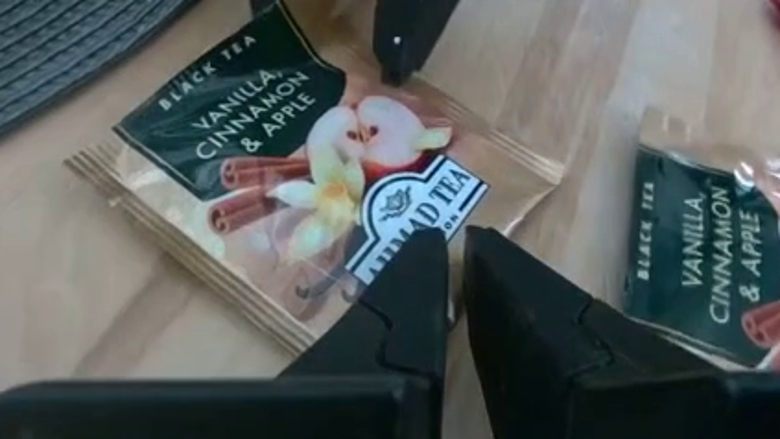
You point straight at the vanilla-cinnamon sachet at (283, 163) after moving 0.03 m left and 0.01 m up.
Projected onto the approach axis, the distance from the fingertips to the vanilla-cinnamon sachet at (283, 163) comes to 0.01 m.
